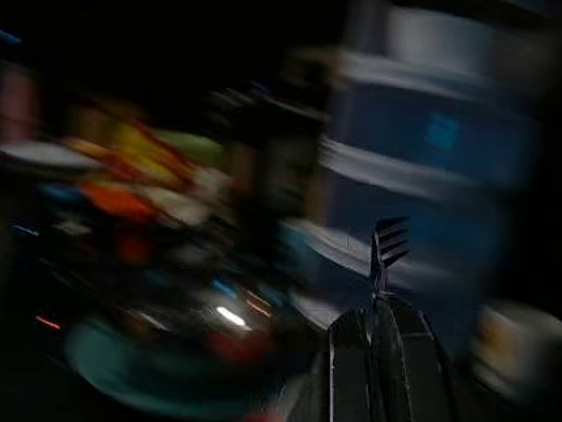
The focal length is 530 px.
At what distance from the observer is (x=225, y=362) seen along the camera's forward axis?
0.412 meters

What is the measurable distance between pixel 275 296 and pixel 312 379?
0.429 m

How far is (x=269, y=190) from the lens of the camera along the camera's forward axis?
0.845 meters

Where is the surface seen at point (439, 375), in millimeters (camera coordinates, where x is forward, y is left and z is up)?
(80, -25, -26)

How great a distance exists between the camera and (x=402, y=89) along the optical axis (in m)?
0.562

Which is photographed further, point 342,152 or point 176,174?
point 176,174

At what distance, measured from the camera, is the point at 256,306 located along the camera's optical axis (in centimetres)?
48.7

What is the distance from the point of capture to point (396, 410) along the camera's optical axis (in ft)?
0.238

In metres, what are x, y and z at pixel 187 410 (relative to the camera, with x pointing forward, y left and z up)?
(0.402, 0.070, -0.152)

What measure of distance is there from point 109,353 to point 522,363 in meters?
0.392

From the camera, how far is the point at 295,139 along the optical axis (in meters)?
0.835

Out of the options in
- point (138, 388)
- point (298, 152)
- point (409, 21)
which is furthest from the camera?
point (298, 152)

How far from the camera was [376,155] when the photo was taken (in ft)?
1.873

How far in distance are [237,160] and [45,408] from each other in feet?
1.662

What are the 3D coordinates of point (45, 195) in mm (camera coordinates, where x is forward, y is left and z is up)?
(887, 377, 23)

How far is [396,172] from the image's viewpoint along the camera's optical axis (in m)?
0.560

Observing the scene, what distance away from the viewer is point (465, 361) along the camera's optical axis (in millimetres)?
595

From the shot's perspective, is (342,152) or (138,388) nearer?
(138,388)

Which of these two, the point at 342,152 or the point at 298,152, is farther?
the point at 298,152

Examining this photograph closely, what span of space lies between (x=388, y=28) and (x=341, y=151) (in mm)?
142

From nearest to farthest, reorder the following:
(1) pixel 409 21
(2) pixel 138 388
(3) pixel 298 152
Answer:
(2) pixel 138 388, (1) pixel 409 21, (3) pixel 298 152

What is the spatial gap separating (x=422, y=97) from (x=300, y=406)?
51.9 centimetres

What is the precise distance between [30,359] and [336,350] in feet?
1.588
